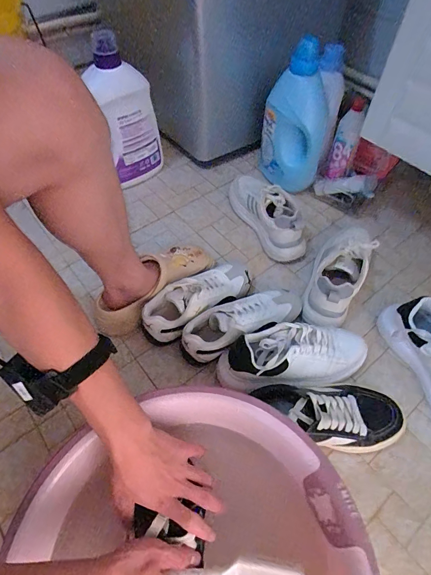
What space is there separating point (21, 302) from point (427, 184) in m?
0.85

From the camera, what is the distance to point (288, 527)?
1.659ft

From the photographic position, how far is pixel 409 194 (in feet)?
2.68

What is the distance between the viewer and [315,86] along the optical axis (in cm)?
80.3

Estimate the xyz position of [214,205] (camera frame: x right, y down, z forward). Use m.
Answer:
(-0.003, -0.222, 0.923)

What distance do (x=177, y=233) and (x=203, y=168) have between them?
0.27 meters

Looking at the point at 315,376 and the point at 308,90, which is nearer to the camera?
the point at 315,376

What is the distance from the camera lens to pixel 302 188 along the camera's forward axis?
3.077ft

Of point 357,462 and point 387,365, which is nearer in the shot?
point 357,462

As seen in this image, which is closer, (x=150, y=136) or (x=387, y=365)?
(x=387, y=365)

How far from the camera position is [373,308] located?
74.6 centimetres

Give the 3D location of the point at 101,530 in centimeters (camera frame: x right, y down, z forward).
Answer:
(-13.9, 29.8, 41.7)

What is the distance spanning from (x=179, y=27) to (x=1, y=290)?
74.9 centimetres

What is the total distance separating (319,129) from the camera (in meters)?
0.85

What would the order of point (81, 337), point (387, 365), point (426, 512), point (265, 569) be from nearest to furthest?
1. point (81, 337)
2. point (265, 569)
3. point (426, 512)
4. point (387, 365)

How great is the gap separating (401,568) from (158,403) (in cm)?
42.8

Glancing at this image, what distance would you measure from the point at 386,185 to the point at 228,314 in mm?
535

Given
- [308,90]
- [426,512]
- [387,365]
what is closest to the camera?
[426,512]

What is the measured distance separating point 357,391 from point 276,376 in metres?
0.14

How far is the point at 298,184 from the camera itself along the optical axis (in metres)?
0.94

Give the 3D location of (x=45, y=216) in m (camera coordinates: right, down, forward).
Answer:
(-0.198, -0.082, 0.395)

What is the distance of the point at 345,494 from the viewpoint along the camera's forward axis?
409 millimetres

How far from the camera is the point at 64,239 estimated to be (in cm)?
44.2
